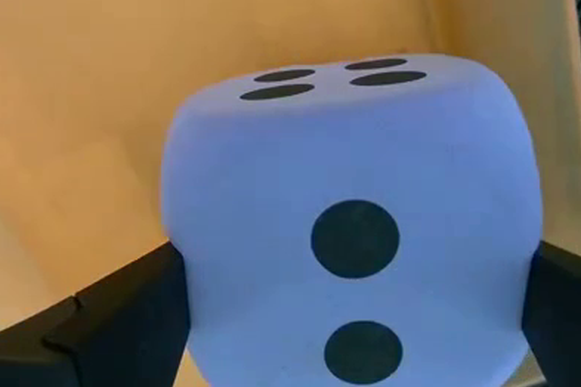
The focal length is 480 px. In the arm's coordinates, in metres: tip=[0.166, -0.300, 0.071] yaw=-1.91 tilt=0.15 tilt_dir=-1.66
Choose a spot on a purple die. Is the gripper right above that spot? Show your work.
Purple die: pixel (346, 260)
Going straight down, the gripper lands at: (351, 256)
Offset right in the image ≈ -0.005 m
Offset up in the image ≈ 0.008 m
Image right, in the arm's axes = (cos(yaw), sin(yaw)) = (cos(-1.91), sin(-1.91)) = (-0.333, -0.943)
Image up, in the arm's axes = (-sin(yaw), cos(yaw)) = (0.943, -0.333)
Move = offset right * image right + offset up * image up = -0.005 * (-0.333, -0.943) + 0.008 * (0.943, -0.333) = (0.009, 0.002) m
Target = tip + move = (0.166, -0.300) + (0.009, 0.002) = (0.175, -0.298) m
Length of the move = sqrt(0.009^2 + 0.002^2) = 0.009 m
Lined up (within 0.02 m)? 0.009 < 0.02, so yes
